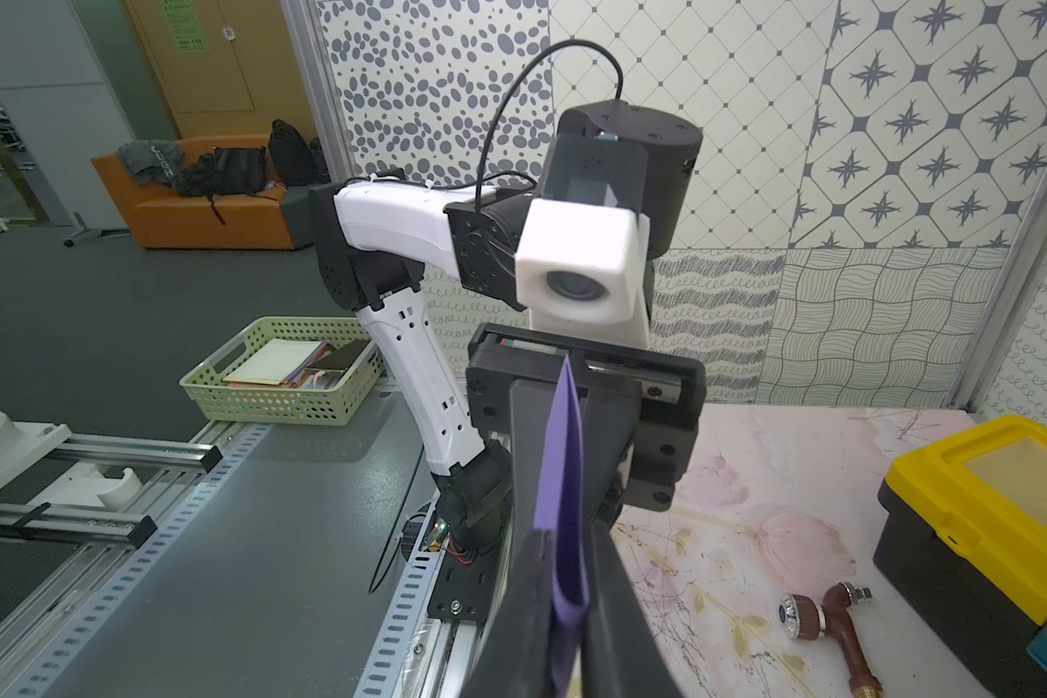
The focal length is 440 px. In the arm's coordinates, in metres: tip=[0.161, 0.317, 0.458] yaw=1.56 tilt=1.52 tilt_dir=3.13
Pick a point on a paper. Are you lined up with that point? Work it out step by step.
Paper: pixel (563, 479)
Where the gripper would land, going straight down: (564, 548)
Offset right in the picture ≈ 0.000 m
Offset up in the picture ≈ 0.006 m
Picture right, in the arm's axes = (cos(yaw), sin(yaw)) = (cos(1.56), sin(1.56)) = (0.011, 1.000)
Picture up, in the arm's axes = (-sin(yaw), cos(yaw)) = (-1.000, 0.011)
Move = offset right × picture right + offset up × picture up = 0.000 × (0.011, 1.000) + 0.006 × (-1.000, 0.011) = (-0.006, 0.000) m
Target = tip + move = (0.161, 0.317) + (-0.006, 0.000) = (0.155, 0.317) m
Distance to move = √((-0.006)² + 0.000²) = 0.006 m
Lined up (within 0.02 m)? 0.006 < 0.02, so yes
